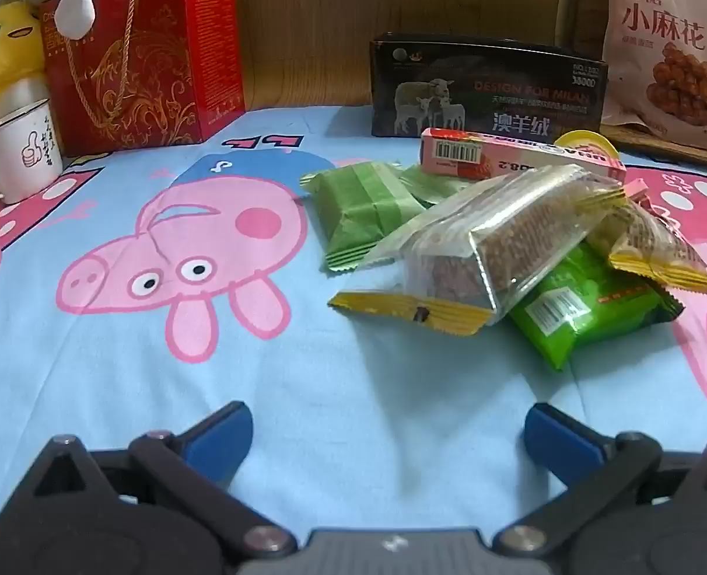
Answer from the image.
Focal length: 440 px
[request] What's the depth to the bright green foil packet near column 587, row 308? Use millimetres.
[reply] 150 millimetres.
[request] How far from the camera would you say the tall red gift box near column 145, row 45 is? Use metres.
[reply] 0.325 metres.
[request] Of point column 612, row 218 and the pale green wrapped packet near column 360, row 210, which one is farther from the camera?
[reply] The pale green wrapped packet near column 360, row 210.
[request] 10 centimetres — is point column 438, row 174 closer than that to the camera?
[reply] No.
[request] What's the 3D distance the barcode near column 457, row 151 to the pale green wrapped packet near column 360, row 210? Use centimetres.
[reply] 6.5 centimetres.
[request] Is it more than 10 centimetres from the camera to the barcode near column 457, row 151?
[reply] Yes.
